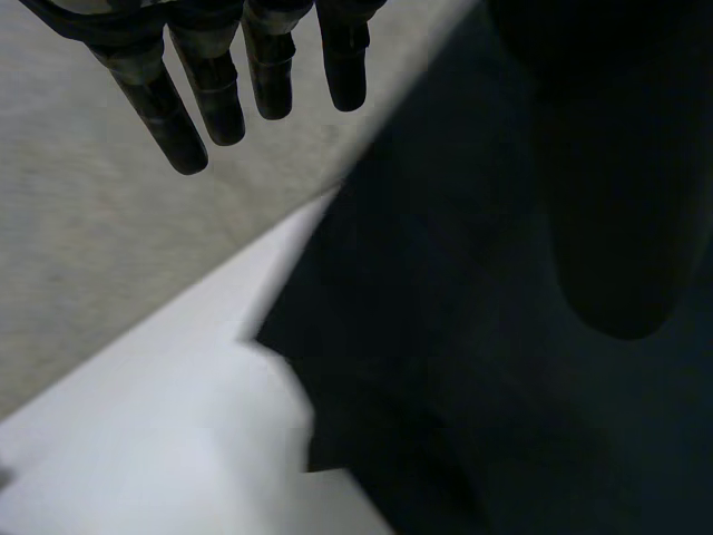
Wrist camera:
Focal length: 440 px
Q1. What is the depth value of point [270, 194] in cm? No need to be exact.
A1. 64

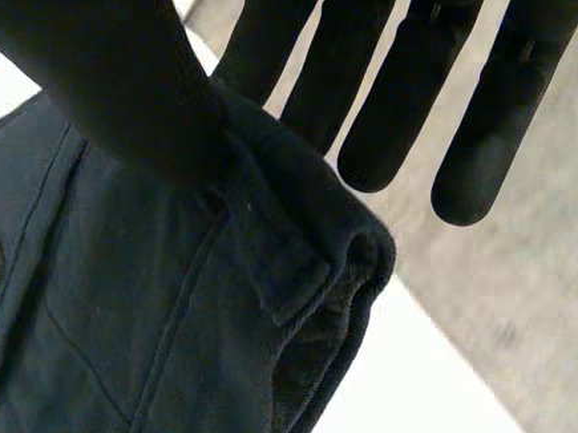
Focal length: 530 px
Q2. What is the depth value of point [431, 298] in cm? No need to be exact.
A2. 74

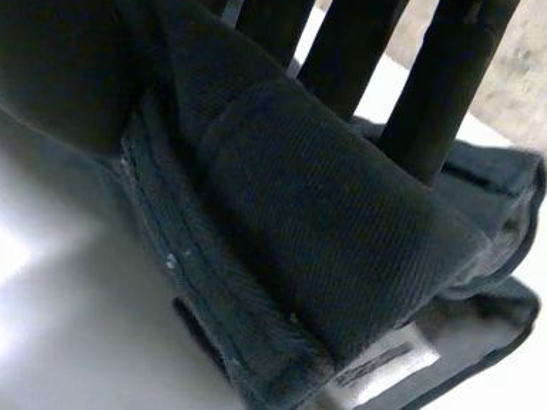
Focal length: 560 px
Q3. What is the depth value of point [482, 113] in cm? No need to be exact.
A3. 59

